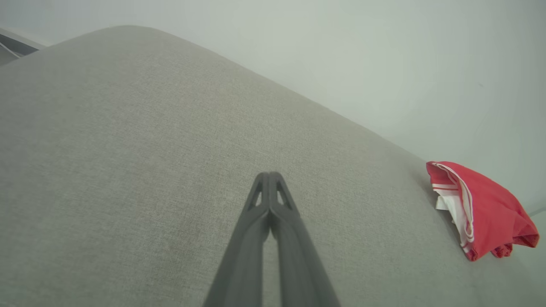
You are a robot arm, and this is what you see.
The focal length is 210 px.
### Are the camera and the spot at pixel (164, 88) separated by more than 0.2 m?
Yep.

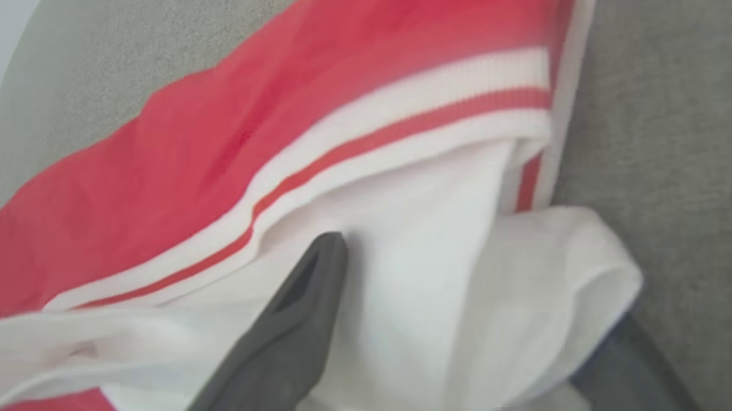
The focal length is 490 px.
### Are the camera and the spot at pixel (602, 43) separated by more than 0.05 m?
Yep.

